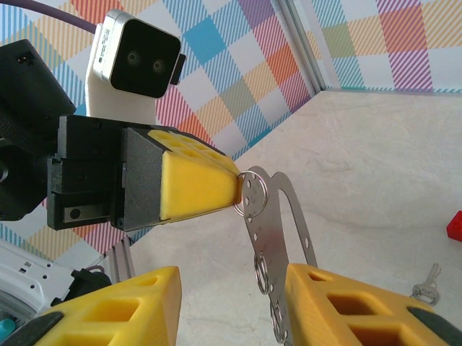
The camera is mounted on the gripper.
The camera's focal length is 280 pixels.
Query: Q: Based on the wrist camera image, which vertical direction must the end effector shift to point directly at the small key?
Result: Shift down.
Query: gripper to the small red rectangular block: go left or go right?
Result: Going by the photo, right.
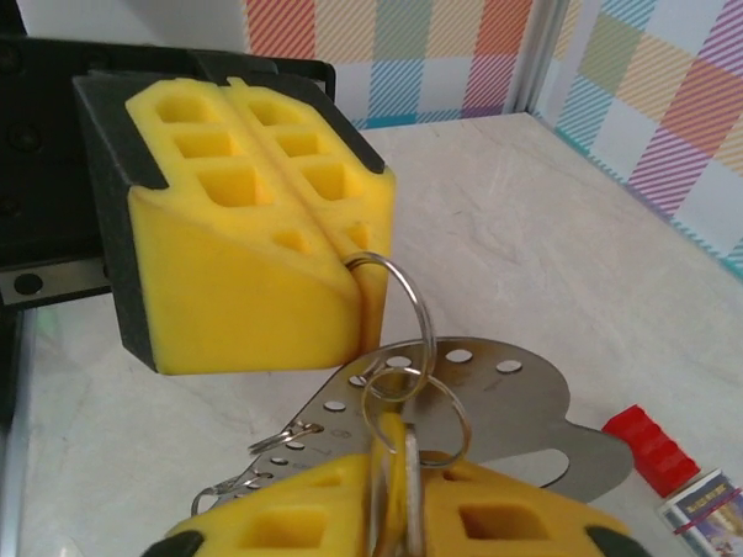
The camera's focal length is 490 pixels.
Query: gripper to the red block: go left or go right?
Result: Going by the photo, right.
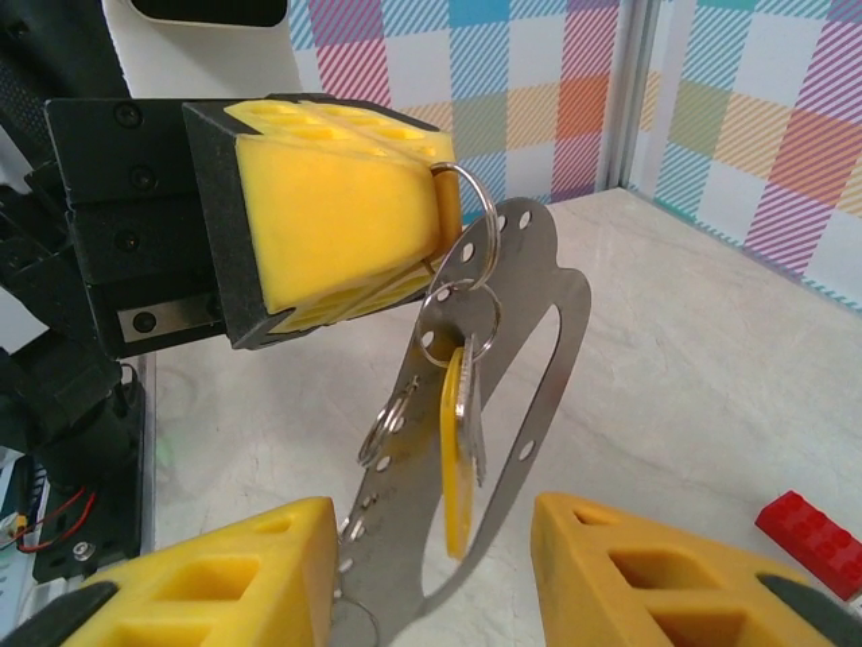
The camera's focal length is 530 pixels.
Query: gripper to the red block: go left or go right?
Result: Going by the photo, right.
